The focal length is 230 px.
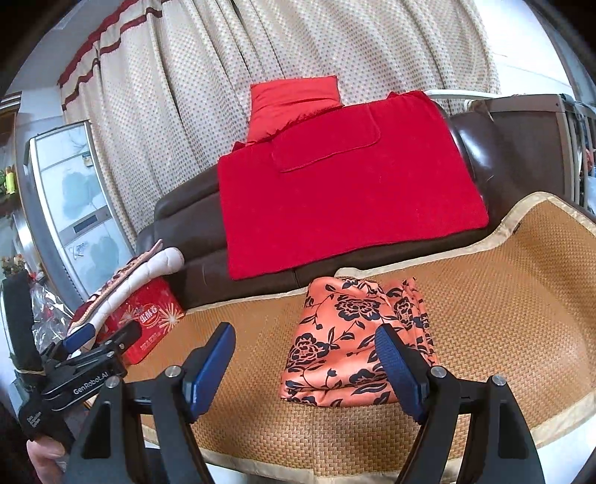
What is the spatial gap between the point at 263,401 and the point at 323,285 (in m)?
0.260

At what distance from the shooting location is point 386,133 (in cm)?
62.9

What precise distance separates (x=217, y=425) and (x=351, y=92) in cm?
127.4

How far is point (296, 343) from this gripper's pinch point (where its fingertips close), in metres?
0.252

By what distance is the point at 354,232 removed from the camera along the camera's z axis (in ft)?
2.131

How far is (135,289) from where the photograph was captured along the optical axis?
58.4cm

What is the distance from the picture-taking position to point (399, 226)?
0.608 m

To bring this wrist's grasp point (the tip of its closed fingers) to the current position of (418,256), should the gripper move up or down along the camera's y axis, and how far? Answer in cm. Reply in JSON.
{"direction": "up", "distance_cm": 5.1}

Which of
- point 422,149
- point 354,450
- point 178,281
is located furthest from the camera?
point 178,281

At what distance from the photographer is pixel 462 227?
0.549 metres

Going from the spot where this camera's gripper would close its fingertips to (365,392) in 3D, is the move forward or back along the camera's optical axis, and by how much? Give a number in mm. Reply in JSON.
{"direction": "forward", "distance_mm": 136}

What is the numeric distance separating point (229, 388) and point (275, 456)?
18.5 cm

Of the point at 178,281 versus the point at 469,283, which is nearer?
the point at 469,283

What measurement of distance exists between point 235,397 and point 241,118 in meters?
1.065

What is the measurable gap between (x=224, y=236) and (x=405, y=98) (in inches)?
33.82

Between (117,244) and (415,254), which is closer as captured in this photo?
(415,254)

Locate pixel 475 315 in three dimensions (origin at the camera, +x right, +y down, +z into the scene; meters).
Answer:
(0.311, 0.096, 0.315)

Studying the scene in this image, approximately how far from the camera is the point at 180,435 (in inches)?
1.79

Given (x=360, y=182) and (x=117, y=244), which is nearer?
(x=360, y=182)

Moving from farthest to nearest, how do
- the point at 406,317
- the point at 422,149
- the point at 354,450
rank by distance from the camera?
the point at 422,149
the point at 406,317
the point at 354,450

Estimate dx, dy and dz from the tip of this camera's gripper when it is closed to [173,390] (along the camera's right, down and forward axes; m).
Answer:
(-0.048, 0.011, -0.065)

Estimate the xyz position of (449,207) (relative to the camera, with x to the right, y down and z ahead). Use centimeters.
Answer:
(43.9, -16.2, 56.5)

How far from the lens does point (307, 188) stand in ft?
2.314

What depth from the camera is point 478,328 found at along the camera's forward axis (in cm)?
28.8

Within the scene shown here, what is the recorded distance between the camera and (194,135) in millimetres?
924

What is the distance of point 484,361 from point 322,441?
0.879 feet

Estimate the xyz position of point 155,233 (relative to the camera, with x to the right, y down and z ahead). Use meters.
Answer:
(-0.732, -0.139, 0.966)
